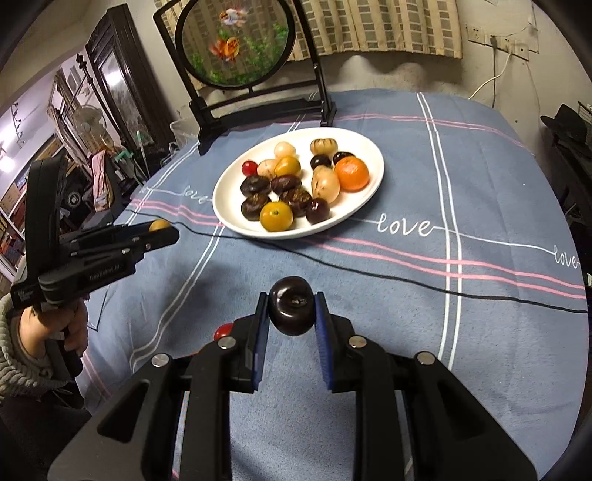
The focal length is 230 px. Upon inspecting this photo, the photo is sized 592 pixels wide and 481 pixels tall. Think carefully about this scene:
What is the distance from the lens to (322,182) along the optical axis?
26.6 cm

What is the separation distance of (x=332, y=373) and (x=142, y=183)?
92.84 inches

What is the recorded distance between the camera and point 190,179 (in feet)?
1.522

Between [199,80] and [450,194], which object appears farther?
[199,80]

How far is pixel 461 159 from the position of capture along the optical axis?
0.868ft

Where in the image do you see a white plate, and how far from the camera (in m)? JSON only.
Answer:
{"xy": [370, 192], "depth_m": 0.245}

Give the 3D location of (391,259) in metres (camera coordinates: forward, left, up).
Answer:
(0.221, -0.102, -0.019)

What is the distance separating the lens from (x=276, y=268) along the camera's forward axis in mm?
260

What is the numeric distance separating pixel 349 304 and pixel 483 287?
0.140 m

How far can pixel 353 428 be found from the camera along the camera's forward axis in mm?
133

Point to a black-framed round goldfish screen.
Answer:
(237,44)

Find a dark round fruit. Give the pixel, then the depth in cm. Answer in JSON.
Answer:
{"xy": [291, 309], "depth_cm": 11.0}

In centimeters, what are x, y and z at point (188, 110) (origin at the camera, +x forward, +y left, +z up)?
(132.2, 75.6, 95.3)

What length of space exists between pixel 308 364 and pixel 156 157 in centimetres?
185.6

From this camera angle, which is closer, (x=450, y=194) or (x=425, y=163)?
(x=450, y=194)

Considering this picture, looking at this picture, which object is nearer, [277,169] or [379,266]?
[379,266]

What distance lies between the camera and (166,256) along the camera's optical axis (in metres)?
0.326

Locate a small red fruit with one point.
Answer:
(222,330)

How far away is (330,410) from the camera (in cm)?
14.9

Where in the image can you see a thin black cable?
[407, 281]

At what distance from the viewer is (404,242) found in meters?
0.228

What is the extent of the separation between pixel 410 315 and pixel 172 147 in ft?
5.456
